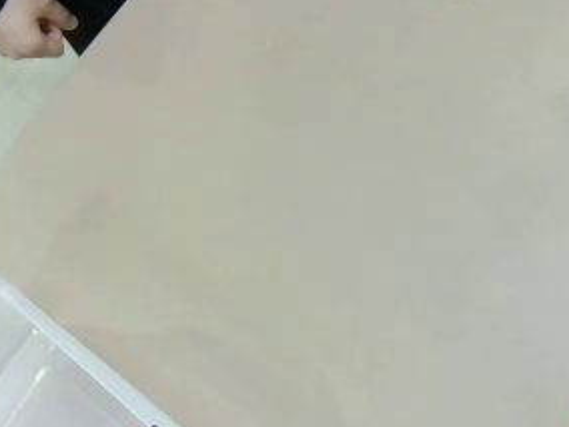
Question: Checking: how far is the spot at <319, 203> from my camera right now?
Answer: 50 cm.

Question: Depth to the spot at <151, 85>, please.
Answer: 57 cm.

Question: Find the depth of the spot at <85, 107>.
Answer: 58 cm.

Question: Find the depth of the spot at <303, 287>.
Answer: 49 cm.

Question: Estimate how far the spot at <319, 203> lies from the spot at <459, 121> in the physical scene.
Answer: 11 cm.

